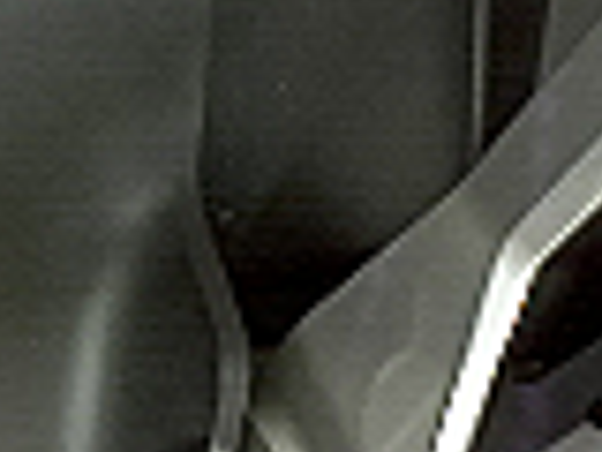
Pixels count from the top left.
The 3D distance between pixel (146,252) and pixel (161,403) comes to 0.051 m.
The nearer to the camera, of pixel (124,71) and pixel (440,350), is pixel (440,350).
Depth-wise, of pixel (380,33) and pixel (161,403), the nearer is pixel (161,403).
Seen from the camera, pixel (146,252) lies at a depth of 0.232 m.
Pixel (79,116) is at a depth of 0.216 m.
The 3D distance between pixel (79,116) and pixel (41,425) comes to 0.104 m.
